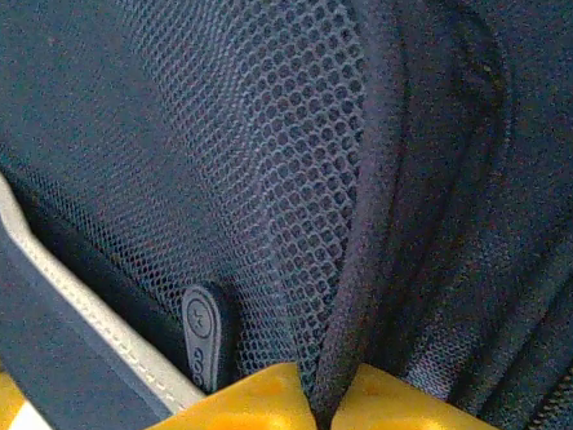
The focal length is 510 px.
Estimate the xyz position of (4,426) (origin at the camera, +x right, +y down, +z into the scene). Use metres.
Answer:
(-0.119, 0.090, 0.222)

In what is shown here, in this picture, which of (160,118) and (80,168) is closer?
(160,118)

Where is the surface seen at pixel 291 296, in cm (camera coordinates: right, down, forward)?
(0.1, 1.3, 8.2)

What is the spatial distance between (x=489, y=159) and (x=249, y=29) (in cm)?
5.1

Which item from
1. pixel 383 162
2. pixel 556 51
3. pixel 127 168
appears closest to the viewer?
pixel 383 162

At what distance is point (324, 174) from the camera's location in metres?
0.07

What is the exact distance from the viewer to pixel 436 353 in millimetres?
105

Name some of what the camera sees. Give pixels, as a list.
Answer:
- mesh side pocket [205,119]

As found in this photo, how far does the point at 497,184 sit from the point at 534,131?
0.040 ft

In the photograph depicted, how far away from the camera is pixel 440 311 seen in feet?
0.34

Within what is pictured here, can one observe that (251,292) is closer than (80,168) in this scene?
Yes

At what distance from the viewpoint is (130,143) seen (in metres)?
0.11

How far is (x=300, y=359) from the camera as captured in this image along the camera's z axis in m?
0.08

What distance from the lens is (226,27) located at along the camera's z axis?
83mm

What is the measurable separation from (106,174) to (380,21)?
8.0cm

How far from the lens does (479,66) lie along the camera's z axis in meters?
0.09

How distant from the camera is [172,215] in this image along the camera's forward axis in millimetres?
107

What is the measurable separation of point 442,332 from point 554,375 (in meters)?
0.02
